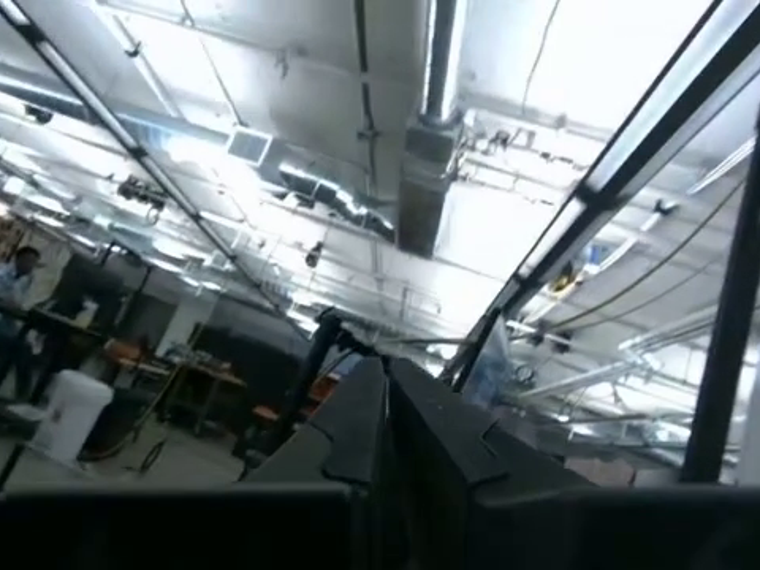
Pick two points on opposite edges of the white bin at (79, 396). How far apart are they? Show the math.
Real size ~ 36.2 cm
Opposite edges: (48, 406), (91, 427)
Size in pixels = sqrt((91 - 48)**2 + (427 - 406)**2) = 48 px
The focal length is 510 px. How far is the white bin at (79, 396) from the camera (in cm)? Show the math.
Depth = focal length * real size / size in pixels = 510 * 36.2 / 48 = 384.6 cm
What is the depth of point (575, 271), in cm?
422.8
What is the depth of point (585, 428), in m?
4.896
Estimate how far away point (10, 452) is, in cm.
358.1
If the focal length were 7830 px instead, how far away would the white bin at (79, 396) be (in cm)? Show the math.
Depth = focal length * real size / size in pixels = 7830 * 36.2 / 48 = 5905.1 cm
